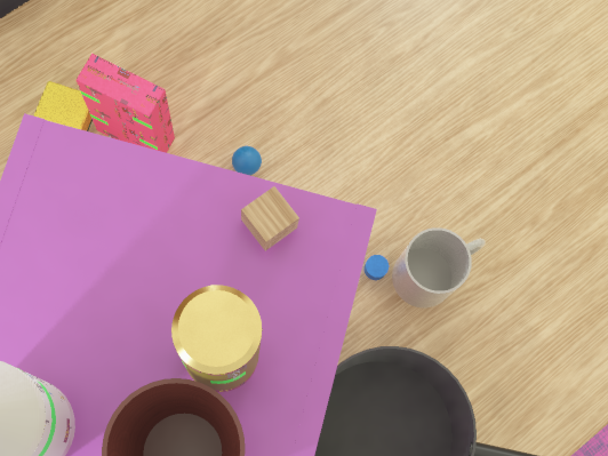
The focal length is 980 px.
**Question:** How far is the surface at [438, 433] from the cup at pixel [173, 450]? In meters, please.
**Answer:** 0.6 m

**Question:** Would you say the cylinder at pixel [376, 266] or the cup at pixel [173, 450] is farther from the camera?
**Answer:** The cylinder is the more distant one.

**Question:** Let me know the depth of the surface at [438, 433]. In meters, please.
**Answer:** Around 1.3 m.

**Question:** Would the surface at [388, 361] be more than 0.7 m from the camera in this shot? Return a boolean.
**Answer:** true

**Question:** Quick one: depth of the surface at [385, 398]? In meters, please.
**Answer:** The camera is 1.3 m from the surface at [385, 398].

**Question:** Does the surface at [439, 140] appear closer to the camera than the surface at [478, 447] in this picture? Return a boolean.
**Answer:** false

